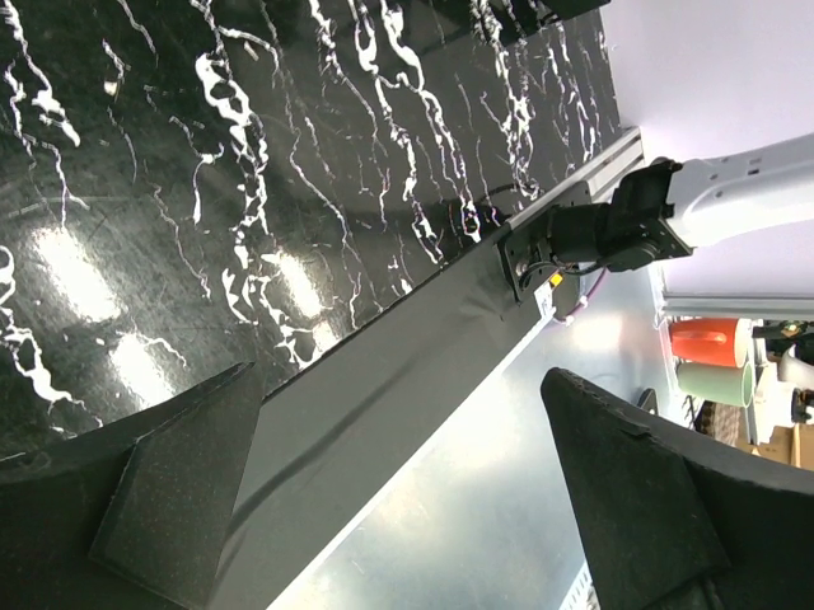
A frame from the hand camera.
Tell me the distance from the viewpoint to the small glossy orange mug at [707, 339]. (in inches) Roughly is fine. around 31 inches
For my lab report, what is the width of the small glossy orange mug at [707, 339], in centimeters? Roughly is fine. around 7 centimeters
